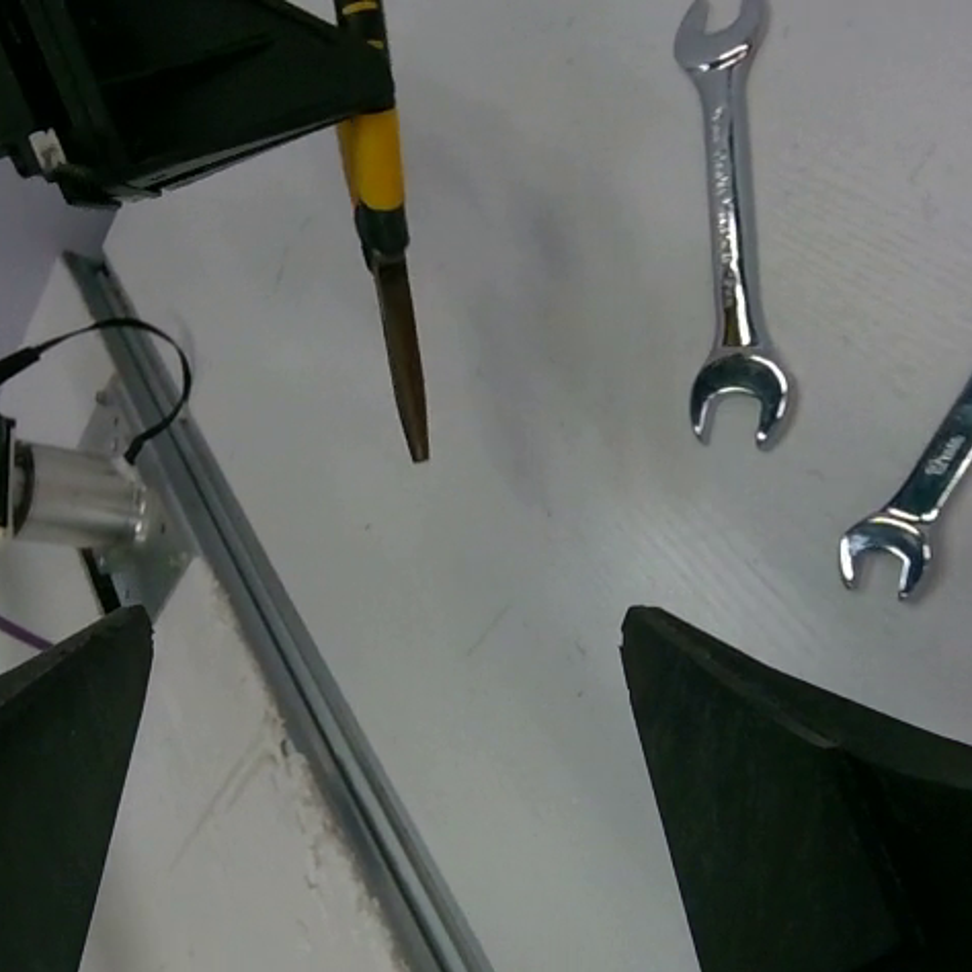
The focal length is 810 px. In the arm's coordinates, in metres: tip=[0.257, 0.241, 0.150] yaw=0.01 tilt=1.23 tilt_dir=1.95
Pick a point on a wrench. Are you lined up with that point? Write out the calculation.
Wrench: pixel (741, 363)
Where the gripper would land if lowered vertically: (744, 648)
Offset right in the picture ≈ 0.012 m
Offset up in the picture ≈ 0.094 m
Picture right, in the arm's axes = (cos(yaw), sin(yaw)) = (cos(0.01), sin(0.01)) = (1.000, 0.010)
Picture up, in the arm's axes = (-sin(yaw), cos(yaw)) = (-0.010, 1.000)
Move = offset right × picture right + offset up × picture up = 0.012 × (1.000, 0.010) + 0.094 × (-0.010, 1.000) = (0.011, 0.094) m
Goal = tip + move = (0.257, 0.241) + (0.011, 0.094) = (0.268, 0.335) m
Distance to move = √(0.011² + 0.094²) = 0.095 m
Lined up (within 0.02 m)? 0.095 ≥ 0.02, so no
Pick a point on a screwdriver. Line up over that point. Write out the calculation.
Screwdriver: pixel (368, 138)
Where the gripper would land if lowered vertically: (744, 648)
Offset right in the picture ≈ -0.038 m
Offset up in the picture ≈ 0.141 m
Picture right, in the arm's axes = (cos(yaw), sin(yaw)) = (cos(0.01), sin(0.01)) = (1.000, 0.010)
Picture up, in the arm's axes = (-sin(yaw), cos(yaw)) = (-0.010, 1.000)
Move = offset right × picture right + offset up × picture up = -0.038 × (1.000, 0.010) + 0.141 × (-0.010, 1.000) = (-0.039, 0.141) m
Goal = tip + move = (0.257, 0.241) + (-0.039, 0.141) = (0.218, 0.382) m
Distance to move = √((-0.039)² + 0.141²) = 0.146 m
Lined up to begin with (within 0.02 m)? 0.146 ≥ 0.02, so no
